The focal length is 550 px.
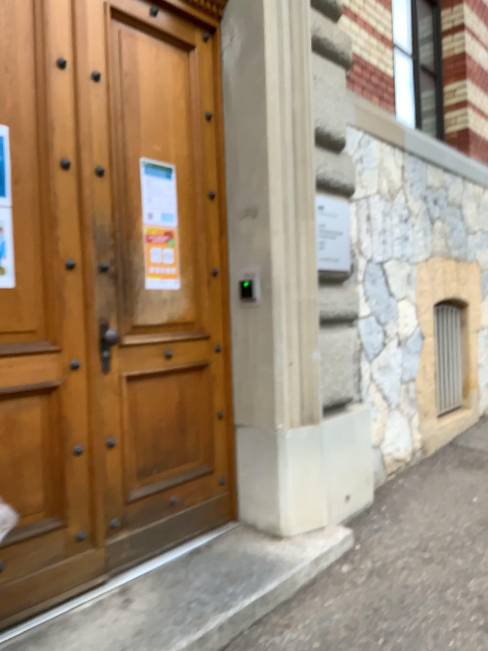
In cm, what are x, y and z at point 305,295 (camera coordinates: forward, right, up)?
(282, 32, 12)

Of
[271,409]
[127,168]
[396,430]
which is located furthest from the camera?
[396,430]

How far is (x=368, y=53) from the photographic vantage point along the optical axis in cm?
394

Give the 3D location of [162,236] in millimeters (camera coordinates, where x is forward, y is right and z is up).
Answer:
(2664, -390, 397)

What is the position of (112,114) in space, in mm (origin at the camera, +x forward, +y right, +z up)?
(2422, -579, 900)

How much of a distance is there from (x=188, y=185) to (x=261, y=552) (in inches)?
72.6

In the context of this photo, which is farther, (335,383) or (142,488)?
(335,383)

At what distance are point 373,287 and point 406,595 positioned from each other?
1.92 m

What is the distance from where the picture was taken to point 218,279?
291 centimetres

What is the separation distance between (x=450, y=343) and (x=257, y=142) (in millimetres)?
3024

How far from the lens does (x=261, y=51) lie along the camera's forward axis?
9.10 feet

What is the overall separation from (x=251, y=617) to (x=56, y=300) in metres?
1.53

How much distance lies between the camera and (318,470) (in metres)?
2.96

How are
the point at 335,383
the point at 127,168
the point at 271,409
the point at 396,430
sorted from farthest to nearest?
the point at 396,430, the point at 335,383, the point at 271,409, the point at 127,168

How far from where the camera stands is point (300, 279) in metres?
2.81

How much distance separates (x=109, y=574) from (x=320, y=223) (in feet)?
6.67

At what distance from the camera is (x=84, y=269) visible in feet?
7.49

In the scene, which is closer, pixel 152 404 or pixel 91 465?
pixel 91 465

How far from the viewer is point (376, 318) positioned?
3.74 m

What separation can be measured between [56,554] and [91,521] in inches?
7.5

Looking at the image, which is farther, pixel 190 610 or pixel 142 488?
pixel 142 488

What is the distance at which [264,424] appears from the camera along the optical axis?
2.81 meters

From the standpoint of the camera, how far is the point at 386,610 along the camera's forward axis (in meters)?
2.35
